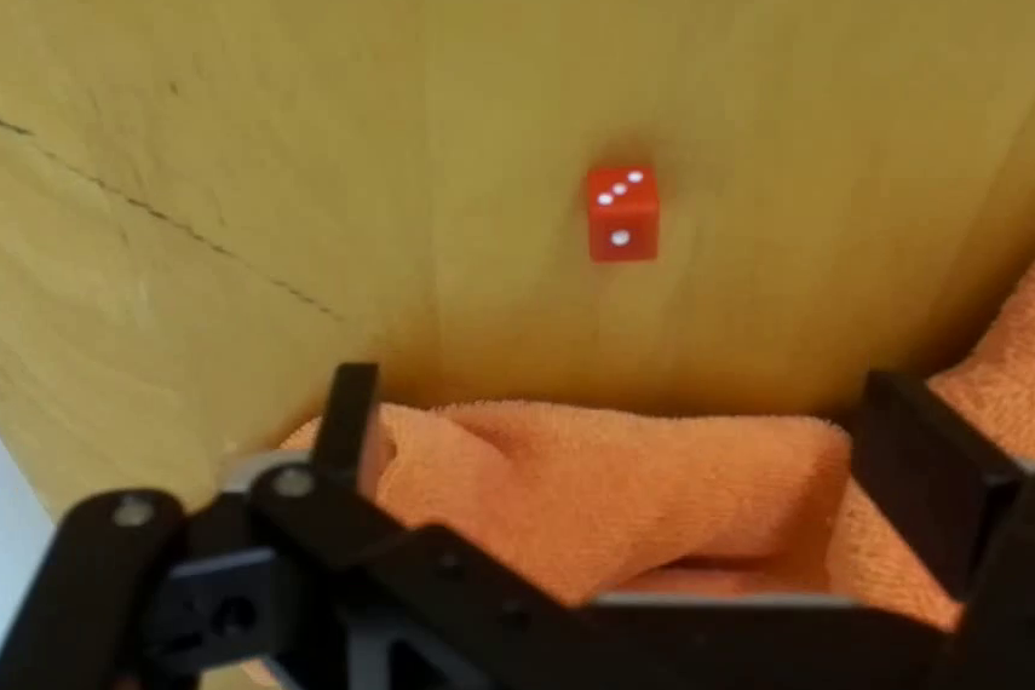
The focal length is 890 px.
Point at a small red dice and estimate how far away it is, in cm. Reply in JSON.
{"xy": [622, 214], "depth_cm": 19.6}
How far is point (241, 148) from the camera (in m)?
0.20
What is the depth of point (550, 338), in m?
0.24
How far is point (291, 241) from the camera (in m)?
0.22
